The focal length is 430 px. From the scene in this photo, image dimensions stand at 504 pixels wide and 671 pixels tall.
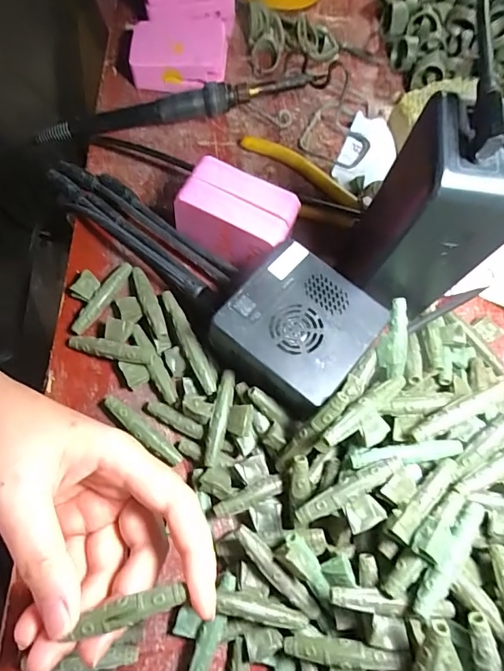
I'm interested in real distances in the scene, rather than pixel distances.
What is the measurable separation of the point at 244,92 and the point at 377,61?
14.8cm

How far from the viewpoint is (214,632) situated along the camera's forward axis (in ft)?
0.67

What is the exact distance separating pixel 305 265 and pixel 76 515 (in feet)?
0.60

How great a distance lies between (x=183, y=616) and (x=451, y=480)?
15.2 centimetres

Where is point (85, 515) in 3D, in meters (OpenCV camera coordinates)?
(-0.085, 0.092, 0.208)

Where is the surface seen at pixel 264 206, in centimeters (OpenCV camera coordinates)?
(0.7, -7.8, 26.8)

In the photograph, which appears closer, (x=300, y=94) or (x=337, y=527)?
(x=337, y=527)

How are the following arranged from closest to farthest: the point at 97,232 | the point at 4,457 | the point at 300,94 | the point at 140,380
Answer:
the point at 4,457, the point at 140,380, the point at 97,232, the point at 300,94

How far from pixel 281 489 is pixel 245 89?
0.28 metres

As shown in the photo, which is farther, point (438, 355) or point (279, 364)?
point (438, 355)

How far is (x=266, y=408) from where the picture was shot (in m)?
0.24

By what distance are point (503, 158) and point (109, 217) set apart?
23.0 centimetres

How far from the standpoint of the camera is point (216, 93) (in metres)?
0.32

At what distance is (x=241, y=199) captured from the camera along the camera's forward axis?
0.27 m

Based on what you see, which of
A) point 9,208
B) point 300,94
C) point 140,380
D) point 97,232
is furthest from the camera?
point 9,208

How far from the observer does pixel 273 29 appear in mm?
380

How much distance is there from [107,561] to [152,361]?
10.9 centimetres

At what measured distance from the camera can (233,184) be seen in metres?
0.27

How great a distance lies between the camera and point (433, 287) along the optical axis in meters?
0.25

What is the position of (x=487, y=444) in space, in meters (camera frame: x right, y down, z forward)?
(0.117, 0.056, 0.221)

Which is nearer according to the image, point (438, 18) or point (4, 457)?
point (4, 457)

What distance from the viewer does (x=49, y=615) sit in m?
0.16

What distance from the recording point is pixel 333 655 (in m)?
0.19
